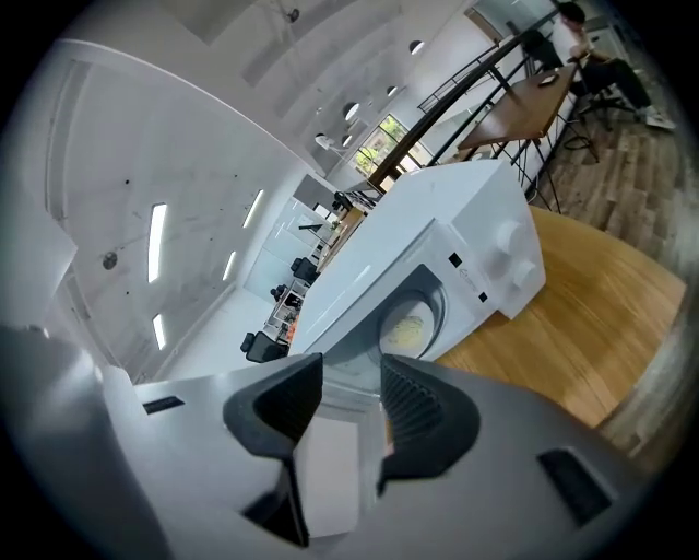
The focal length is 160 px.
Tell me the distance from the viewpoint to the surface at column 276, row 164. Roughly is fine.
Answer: The surface at column 276, row 164 sits about 143 inches away.
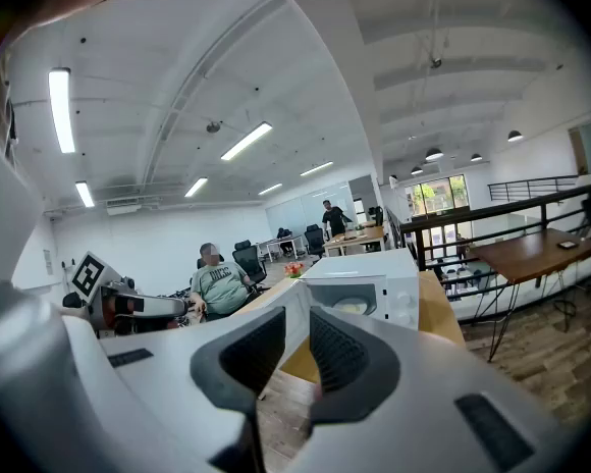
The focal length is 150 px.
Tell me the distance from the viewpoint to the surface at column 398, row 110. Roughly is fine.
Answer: The surface at column 398, row 110 sits about 96 inches away.
